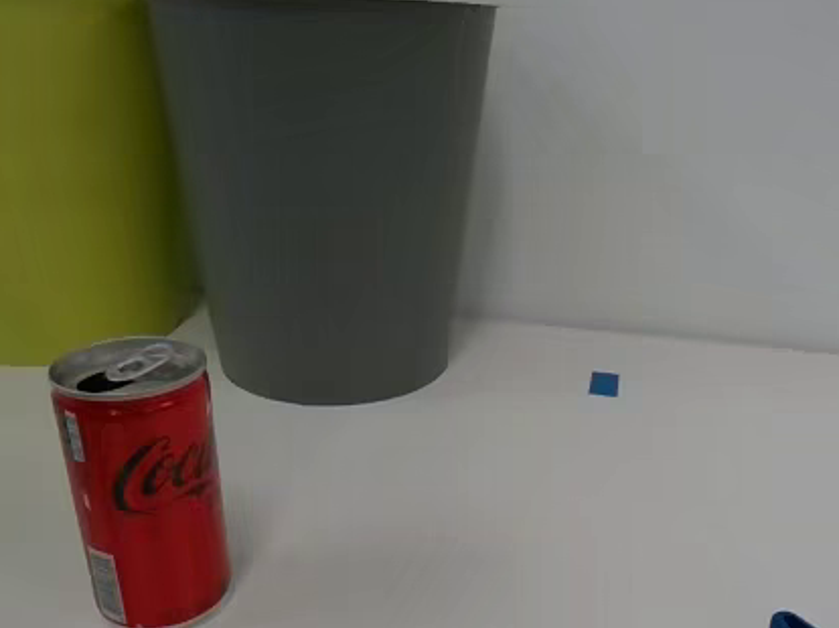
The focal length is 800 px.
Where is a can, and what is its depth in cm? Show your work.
Position in the image: (140, 481)
Edge pixels: (71, 494), (218, 475)
Size in the image = √((218 − 71)² + (494 − 475)²) = 148 px
Real size ≈ 5.0 cm
Depth = focal length × real size ÷ size in the image = 800 × 5.0 ÷ 148 = 27.0 cm
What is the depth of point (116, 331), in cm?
54.0
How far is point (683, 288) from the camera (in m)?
0.617
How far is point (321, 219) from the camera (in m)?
0.432
